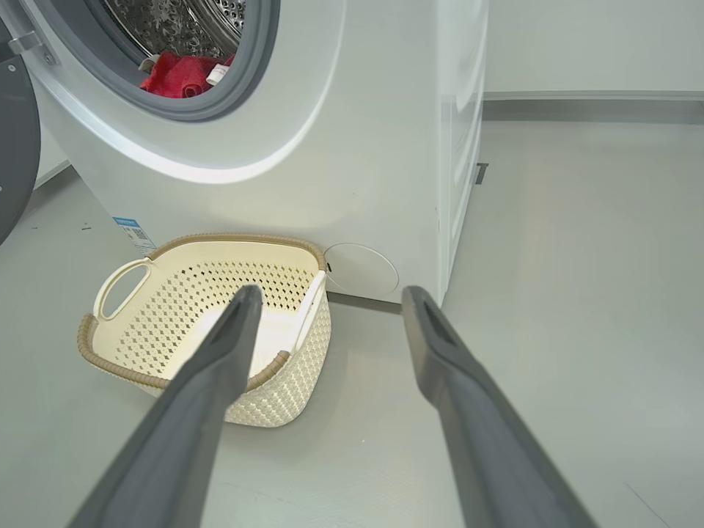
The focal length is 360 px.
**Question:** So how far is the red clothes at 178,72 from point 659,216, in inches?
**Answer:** 30

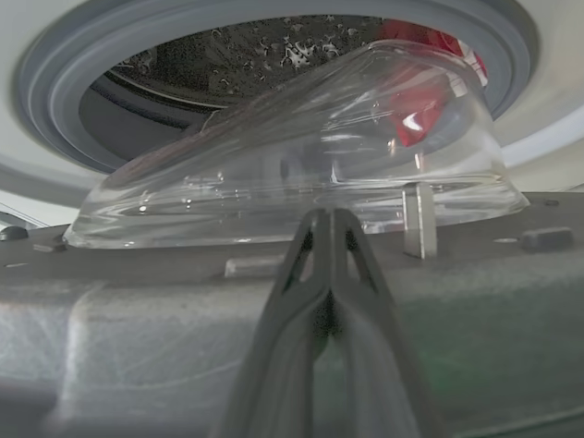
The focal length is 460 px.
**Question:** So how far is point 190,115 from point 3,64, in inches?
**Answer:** 8

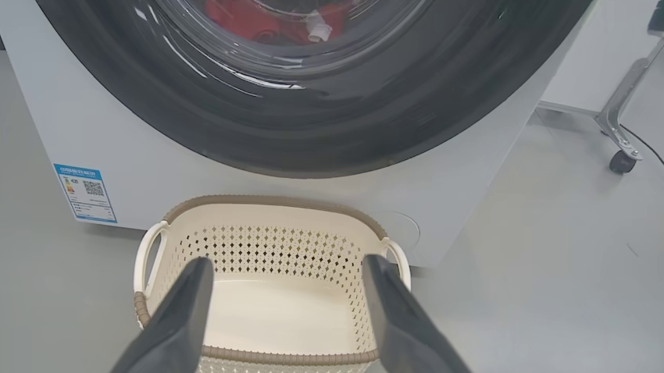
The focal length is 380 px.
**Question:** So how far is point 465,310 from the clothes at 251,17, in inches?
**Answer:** 20

